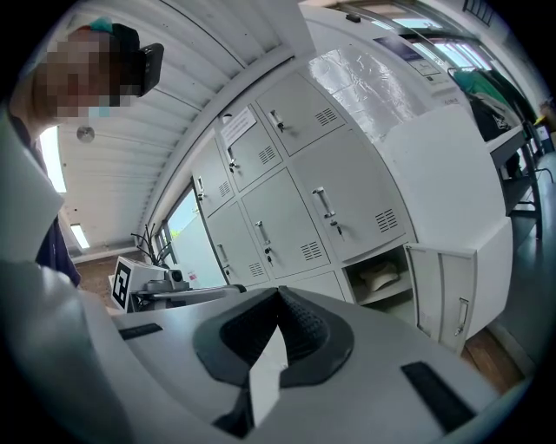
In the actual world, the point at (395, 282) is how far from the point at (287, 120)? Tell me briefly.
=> About 86.3 cm.
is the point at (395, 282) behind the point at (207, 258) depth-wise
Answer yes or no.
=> no
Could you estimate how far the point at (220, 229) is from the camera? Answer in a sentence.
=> I'd say 68.9 cm.
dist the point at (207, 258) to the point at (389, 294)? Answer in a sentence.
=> It's about 216.0 cm.
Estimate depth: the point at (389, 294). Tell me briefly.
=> About 41.3 cm from the camera.
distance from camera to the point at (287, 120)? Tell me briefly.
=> 47.9 cm, roughly.
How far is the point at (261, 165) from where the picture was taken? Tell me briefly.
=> Maybe 54.9 cm.
